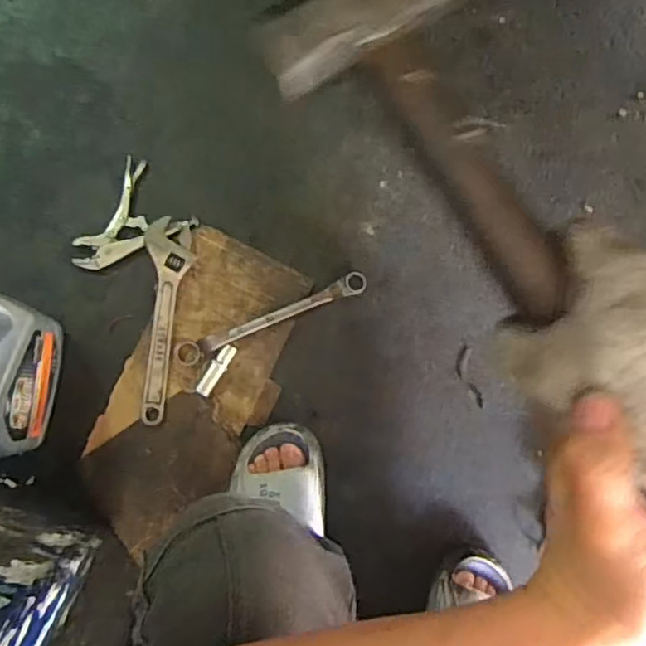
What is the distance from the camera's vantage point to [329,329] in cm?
94.3

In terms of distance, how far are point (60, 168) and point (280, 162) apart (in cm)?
35.7

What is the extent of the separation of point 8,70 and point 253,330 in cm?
51.9

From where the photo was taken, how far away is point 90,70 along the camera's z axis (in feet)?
3.076

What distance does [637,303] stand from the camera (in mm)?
263

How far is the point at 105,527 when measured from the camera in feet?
2.841

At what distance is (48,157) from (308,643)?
2.724ft

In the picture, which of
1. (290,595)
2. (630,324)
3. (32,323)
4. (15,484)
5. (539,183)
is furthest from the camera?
(539,183)

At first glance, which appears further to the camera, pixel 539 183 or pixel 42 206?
pixel 539 183

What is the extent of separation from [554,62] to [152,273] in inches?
28.99

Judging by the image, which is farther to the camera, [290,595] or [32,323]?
[32,323]

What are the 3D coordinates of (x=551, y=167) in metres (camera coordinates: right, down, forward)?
(0.372, -0.253, 1.023)

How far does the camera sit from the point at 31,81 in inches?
36.55

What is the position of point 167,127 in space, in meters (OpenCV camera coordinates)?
(-0.233, -0.294, 0.949)

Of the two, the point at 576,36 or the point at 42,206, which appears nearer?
the point at 42,206

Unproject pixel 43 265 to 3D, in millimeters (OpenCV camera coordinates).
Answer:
(-400, -82, 903)

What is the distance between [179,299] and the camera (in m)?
0.914

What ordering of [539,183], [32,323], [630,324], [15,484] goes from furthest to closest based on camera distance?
[539,183]
[15,484]
[32,323]
[630,324]

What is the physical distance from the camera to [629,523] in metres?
0.251

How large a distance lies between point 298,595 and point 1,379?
1.553 feet

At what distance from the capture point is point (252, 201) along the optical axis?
1.078m

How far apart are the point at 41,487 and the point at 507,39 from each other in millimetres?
991

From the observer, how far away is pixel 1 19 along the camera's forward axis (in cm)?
91.0
